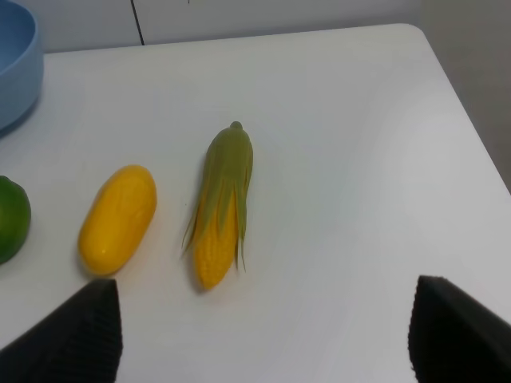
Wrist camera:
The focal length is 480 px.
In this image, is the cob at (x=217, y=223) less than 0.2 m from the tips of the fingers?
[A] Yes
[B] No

[B] No

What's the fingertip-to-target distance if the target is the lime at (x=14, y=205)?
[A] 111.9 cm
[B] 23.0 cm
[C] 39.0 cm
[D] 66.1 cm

[C] 39.0 cm

